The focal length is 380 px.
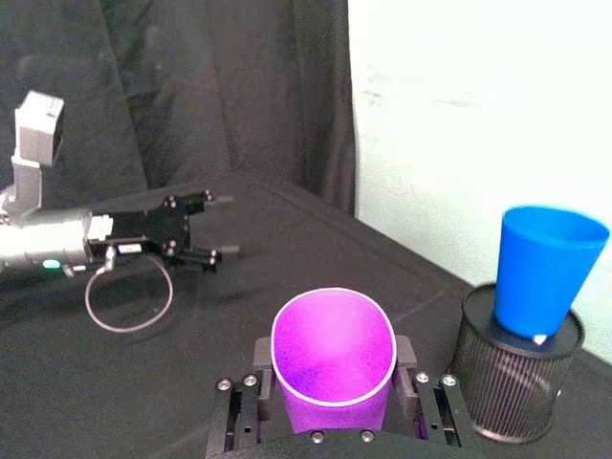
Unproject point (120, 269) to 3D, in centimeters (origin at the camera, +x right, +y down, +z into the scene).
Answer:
(-26.6, 5.7, 53.8)

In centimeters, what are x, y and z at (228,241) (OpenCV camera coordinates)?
(-12.4, 1.9, 60.5)

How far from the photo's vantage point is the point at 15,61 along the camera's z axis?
0.62 m

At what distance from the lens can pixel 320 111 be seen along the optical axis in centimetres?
95.3

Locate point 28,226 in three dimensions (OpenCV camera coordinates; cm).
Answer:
(-26.5, -0.4, 35.7)

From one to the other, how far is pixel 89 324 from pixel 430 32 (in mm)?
781

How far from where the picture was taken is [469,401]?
1.004 feet

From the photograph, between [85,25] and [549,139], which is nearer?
[549,139]

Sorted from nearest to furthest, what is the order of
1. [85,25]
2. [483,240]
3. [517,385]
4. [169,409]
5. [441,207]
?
[517,385], [169,409], [85,25], [483,240], [441,207]

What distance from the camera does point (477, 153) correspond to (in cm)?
73.1

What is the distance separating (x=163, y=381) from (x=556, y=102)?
67.2 centimetres

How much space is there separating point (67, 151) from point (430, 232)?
2.591 ft

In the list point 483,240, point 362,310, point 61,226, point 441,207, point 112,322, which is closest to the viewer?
point 362,310

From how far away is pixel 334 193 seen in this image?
1.07 meters

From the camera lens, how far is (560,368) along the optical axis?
26.3cm

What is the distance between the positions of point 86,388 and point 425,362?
0.33 m

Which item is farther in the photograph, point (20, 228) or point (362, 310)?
point (20, 228)

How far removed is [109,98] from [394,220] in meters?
0.71

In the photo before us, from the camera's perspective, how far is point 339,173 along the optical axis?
3.456ft

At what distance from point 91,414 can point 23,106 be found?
26.4cm

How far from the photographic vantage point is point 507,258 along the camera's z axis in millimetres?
259

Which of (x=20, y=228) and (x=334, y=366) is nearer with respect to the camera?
(x=334, y=366)

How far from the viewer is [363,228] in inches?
24.91
